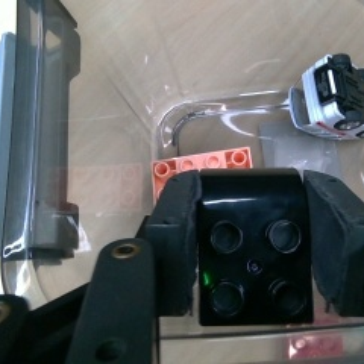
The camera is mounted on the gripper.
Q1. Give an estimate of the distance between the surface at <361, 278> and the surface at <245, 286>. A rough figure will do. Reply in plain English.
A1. From the surface at <361, 278> to the surface at <245, 286> it is 3 cm.

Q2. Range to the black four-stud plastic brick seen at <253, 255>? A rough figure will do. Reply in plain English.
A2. In this image, the depth of the black four-stud plastic brick seen at <253, 255> is roughly 9 cm.

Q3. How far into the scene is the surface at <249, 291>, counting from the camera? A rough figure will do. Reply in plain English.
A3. From the viewpoint of this photo, the surface at <249, 291> is 9 cm away.

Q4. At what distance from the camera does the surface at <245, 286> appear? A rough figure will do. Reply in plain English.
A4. Looking through the camera, the surface at <245, 286> is about 9 cm away.

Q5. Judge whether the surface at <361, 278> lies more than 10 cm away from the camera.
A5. No.

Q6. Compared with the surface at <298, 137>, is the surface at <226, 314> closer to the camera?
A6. Yes.

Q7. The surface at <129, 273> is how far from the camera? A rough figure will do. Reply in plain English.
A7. Measured from the camera, the surface at <129, 273> is 7 cm away.

